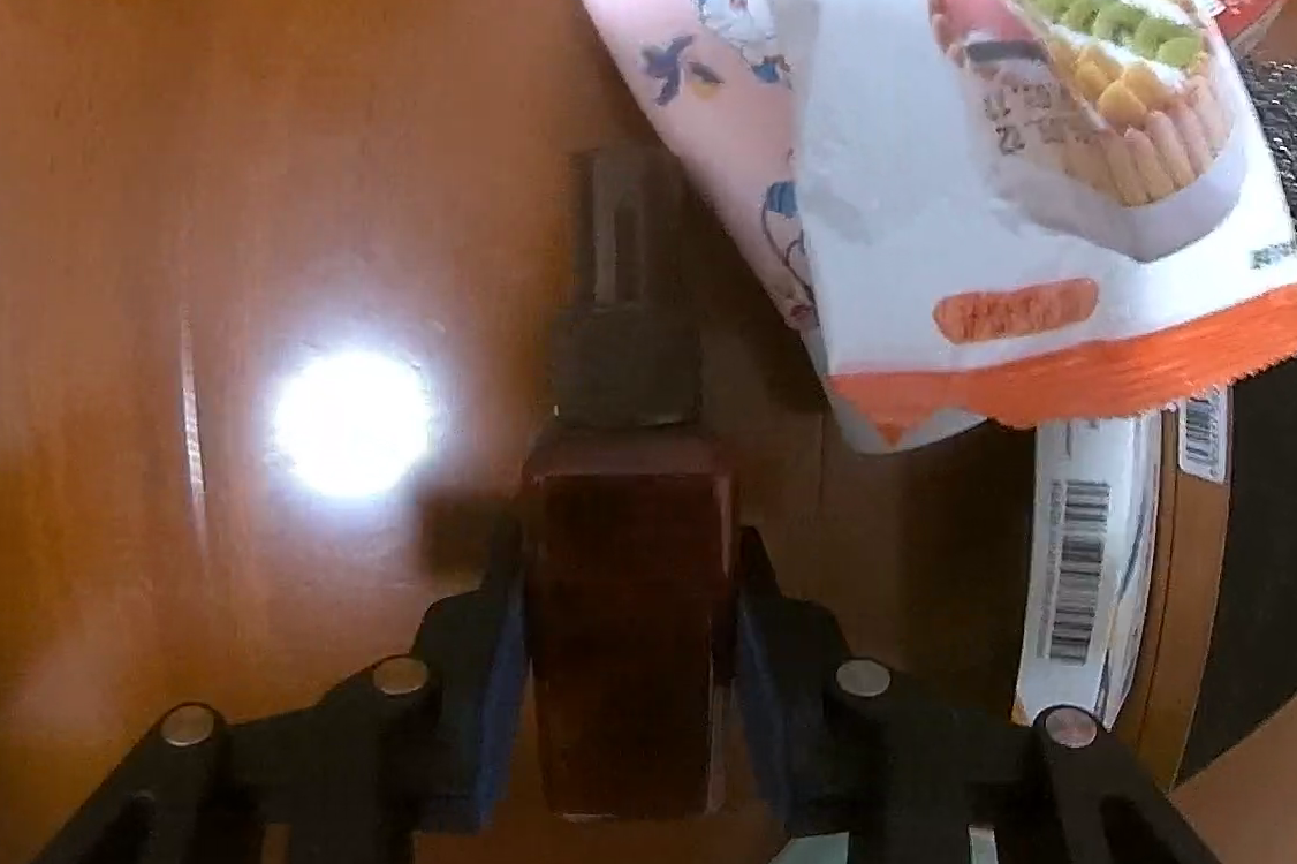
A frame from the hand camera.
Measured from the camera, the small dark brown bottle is 10 centimeters away.
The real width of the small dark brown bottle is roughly 3 centimeters.
